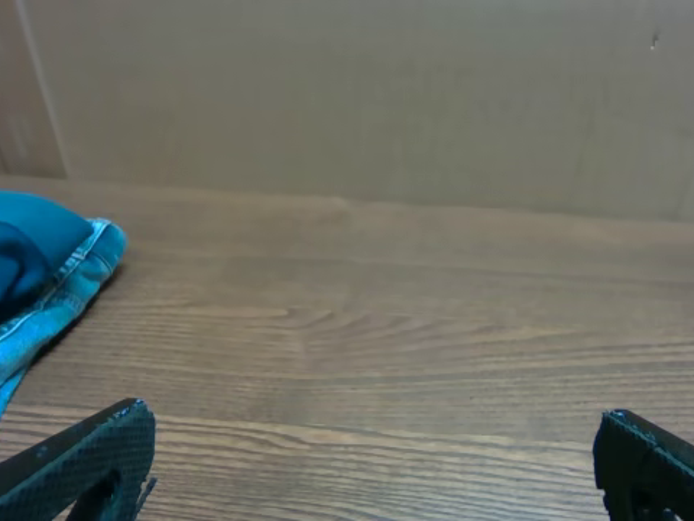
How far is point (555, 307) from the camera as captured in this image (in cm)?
41.5

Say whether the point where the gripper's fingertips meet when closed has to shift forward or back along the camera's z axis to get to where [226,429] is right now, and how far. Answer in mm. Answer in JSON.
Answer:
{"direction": "forward", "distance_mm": 203}

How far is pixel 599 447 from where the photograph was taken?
9.2cm

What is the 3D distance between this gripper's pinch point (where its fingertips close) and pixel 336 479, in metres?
0.195

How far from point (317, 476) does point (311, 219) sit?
34.1 centimetres

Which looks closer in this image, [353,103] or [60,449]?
[60,449]

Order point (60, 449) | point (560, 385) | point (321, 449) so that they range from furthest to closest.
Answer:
point (560, 385) → point (321, 449) → point (60, 449)

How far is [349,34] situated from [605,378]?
17.09 inches

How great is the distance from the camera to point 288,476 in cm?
26.9

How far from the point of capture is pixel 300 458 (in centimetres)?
28.0

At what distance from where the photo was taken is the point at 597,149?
55.9cm

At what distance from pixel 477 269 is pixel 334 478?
27.1cm

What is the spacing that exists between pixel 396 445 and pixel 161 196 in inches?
18.19

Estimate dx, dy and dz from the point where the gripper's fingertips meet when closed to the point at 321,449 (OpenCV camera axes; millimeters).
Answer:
(-21, 80, 190)

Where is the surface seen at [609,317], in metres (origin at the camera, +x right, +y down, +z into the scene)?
(0.235, 0.051, 0.403)

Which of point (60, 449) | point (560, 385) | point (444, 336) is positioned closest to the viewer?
point (60, 449)

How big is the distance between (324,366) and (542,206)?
40.2 cm

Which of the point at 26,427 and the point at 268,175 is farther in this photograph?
the point at 268,175

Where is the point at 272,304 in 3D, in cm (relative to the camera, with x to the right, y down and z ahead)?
(-6.4, 3.8, 41.3)

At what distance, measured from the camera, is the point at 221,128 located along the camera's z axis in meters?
0.595

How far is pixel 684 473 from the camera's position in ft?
0.216

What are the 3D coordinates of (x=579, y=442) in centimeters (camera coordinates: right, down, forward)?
(14.8, 11.6, 28.9)

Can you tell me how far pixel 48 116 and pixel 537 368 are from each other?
25.24 inches

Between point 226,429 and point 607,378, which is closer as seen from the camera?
point 226,429

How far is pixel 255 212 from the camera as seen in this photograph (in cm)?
57.5

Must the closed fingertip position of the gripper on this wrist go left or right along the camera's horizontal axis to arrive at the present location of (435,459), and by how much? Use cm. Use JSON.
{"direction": "right", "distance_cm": 4.8}

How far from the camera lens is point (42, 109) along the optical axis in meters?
0.611
